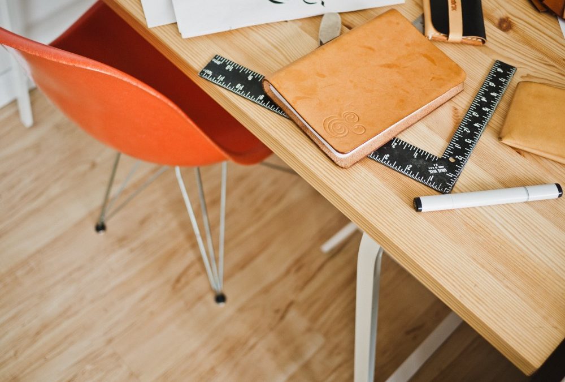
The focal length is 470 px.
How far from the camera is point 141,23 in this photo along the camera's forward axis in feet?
2.74

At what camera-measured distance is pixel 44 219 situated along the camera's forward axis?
55.8 inches

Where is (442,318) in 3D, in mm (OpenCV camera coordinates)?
(454, 360, 1344)

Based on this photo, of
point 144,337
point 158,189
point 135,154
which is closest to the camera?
point 135,154

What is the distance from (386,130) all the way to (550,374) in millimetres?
636

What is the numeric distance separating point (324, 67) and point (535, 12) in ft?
1.54

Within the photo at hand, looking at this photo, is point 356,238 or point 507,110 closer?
point 507,110

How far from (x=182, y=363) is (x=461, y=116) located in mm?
930

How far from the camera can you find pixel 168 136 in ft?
2.91

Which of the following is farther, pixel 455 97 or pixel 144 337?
pixel 144 337

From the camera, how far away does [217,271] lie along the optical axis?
53.2 inches

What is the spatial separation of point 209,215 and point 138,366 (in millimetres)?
471

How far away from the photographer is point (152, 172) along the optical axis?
153cm

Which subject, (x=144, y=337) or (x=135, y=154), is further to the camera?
(x=144, y=337)

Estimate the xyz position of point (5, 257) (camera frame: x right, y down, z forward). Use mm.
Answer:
(-787, 188, 1348)

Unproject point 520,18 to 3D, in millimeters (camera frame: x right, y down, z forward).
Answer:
(446, -322, 888)

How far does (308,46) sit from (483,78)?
11.9 inches

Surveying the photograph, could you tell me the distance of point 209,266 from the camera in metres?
1.33

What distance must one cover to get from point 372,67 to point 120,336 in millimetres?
974

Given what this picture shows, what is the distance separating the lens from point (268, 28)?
84cm

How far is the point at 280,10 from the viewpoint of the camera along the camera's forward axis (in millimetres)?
846

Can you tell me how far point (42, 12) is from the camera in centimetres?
153

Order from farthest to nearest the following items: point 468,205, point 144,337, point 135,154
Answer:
point 144,337
point 135,154
point 468,205
